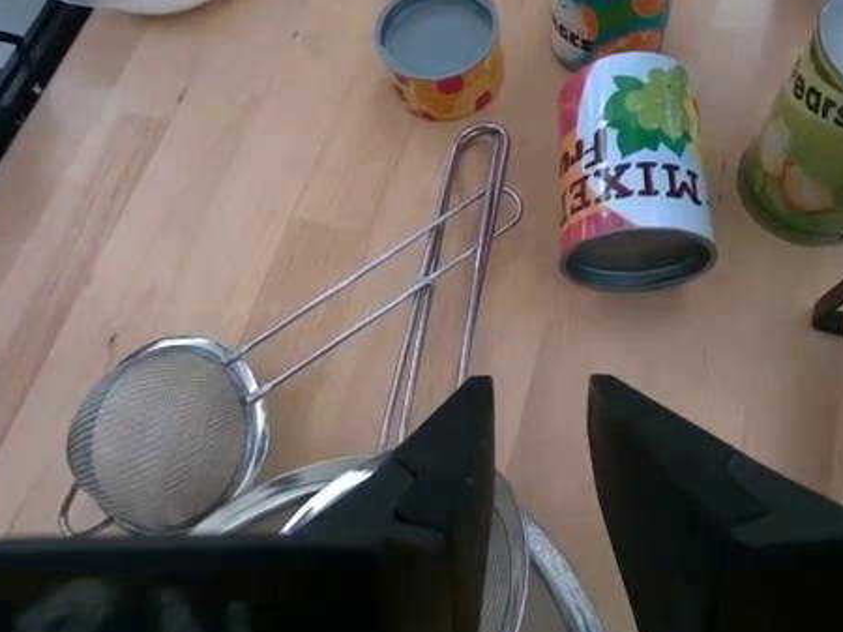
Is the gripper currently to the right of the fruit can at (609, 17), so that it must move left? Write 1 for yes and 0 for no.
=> 0
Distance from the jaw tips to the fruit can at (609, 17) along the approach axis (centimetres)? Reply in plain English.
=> To be level with the fruit can at (609, 17), the gripper must still advance 22.0 centimeters.
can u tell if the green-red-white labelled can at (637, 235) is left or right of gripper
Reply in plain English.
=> Aligning the TCP with the green-red-white labelled can at (637, 235) requires a shift to the right.
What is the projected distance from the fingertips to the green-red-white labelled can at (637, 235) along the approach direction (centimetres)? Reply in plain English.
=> Projected onto the approach axis, the distance from the fingertips to the green-red-white labelled can at (637, 235) comes to 13.4 centimeters.
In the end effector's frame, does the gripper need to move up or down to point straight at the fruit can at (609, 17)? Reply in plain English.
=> For pointing at the fruit can at (609, 17), the required vertical shift in the tool frame is up.
